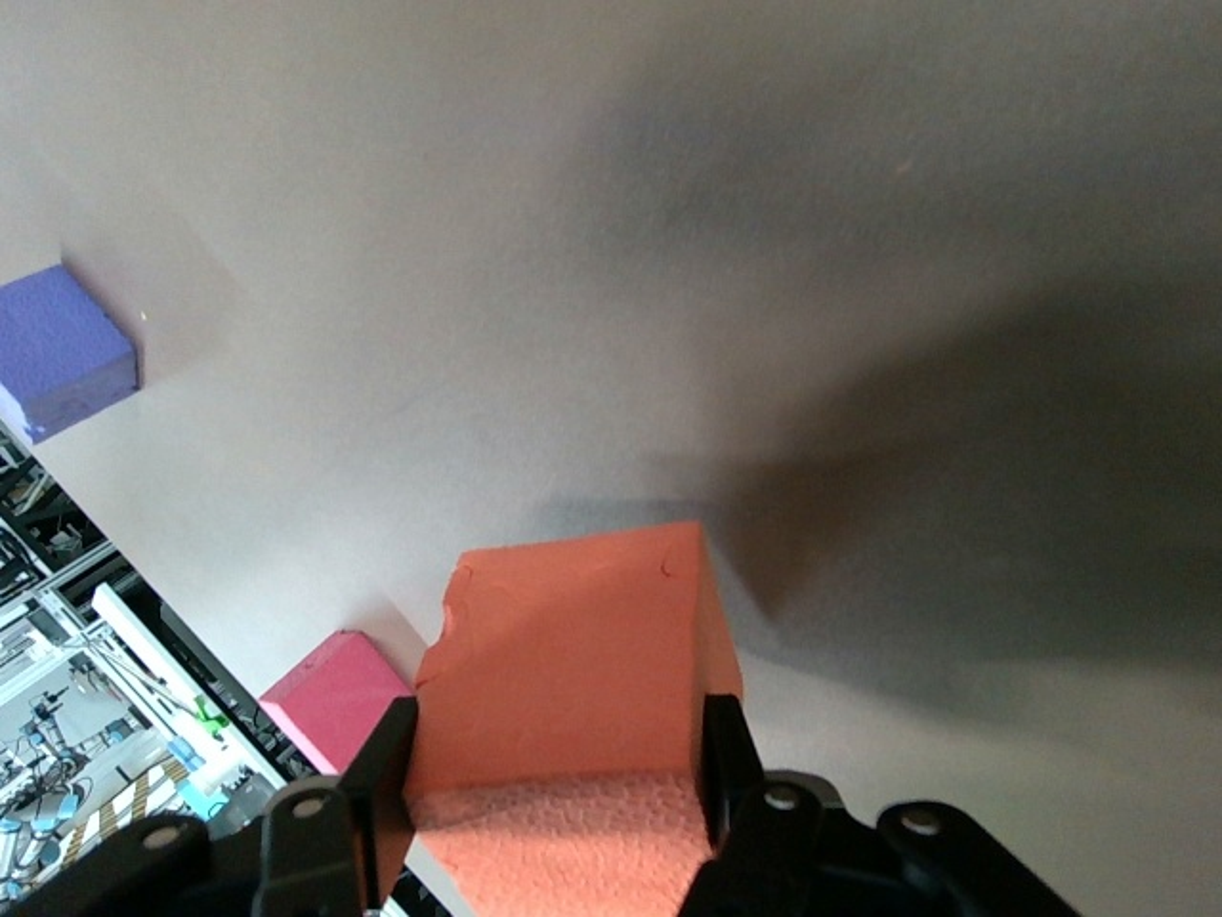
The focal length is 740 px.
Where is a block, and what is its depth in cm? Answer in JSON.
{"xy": [337, 692], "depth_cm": 43.2}
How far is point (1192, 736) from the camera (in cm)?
13.4
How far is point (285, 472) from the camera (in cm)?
35.6
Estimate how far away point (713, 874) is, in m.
0.09
